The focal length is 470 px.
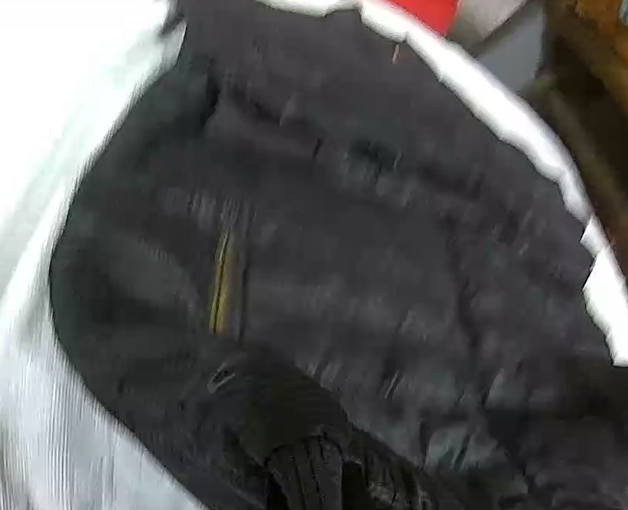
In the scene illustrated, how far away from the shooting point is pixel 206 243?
0.820 ft

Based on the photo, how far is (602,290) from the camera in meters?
0.626

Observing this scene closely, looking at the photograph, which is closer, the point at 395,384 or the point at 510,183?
the point at 395,384

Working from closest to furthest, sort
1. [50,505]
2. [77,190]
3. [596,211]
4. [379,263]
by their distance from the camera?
[50,505], [77,190], [379,263], [596,211]

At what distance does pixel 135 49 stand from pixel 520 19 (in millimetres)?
1155

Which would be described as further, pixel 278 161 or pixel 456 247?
pixel 456 247

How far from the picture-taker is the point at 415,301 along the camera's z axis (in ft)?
0.989

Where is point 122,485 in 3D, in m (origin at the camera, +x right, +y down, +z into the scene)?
(-0.081, 0.093, 0.167)

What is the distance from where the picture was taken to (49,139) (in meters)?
0.232

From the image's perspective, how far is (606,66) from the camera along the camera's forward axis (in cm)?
83.9

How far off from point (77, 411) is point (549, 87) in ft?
4.730

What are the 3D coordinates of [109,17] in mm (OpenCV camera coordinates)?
(-168, -212, 338)

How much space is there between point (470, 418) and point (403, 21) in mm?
733

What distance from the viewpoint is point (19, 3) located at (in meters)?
0.301

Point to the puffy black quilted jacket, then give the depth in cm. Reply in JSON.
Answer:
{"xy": [345, 200], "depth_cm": 32.2}

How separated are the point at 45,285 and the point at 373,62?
0.345 metres

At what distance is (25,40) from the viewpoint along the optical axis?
0.276 metres

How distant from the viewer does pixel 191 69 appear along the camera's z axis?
320 mm
